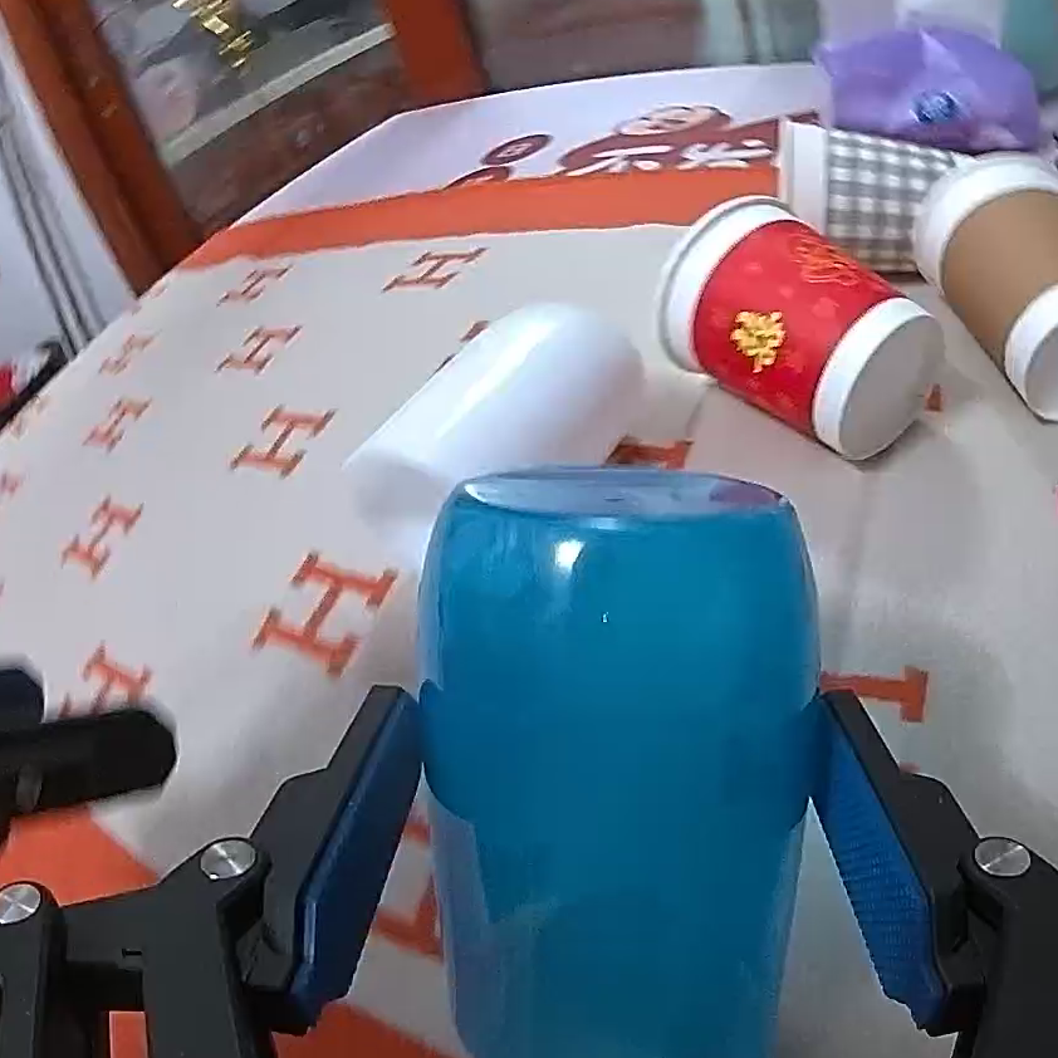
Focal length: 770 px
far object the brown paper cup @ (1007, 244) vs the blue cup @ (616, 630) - The brown paper cup.
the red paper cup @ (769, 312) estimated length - 10.1 centimeters.
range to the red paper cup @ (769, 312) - 23.7 centimeters.
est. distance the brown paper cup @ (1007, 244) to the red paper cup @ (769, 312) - 9.7 centimeters.
